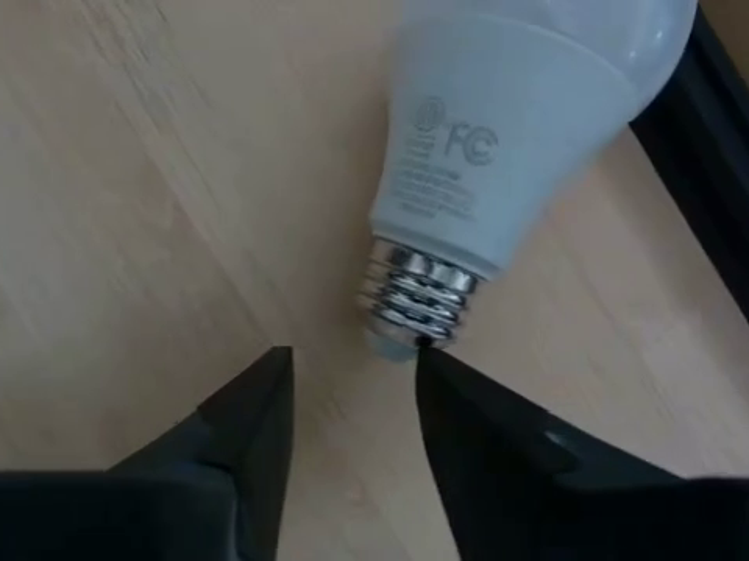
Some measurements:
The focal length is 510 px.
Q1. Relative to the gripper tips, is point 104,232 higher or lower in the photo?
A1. higher

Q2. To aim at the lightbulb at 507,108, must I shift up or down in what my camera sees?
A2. up

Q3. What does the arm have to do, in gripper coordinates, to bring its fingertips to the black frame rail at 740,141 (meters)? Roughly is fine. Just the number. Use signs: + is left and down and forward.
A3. (-0.11, -0.04, 0.05)

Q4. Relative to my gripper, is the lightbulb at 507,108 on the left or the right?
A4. right

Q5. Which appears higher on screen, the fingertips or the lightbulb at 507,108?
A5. the lightbulb at 507,108

